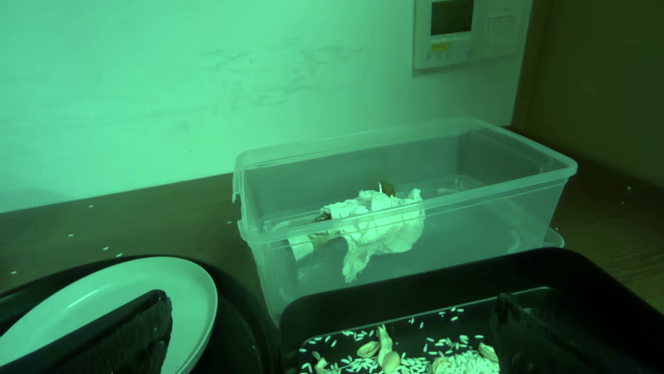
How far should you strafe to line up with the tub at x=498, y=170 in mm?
right: 214 millimeters
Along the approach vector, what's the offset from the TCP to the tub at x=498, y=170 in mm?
roughly 328 millimeters
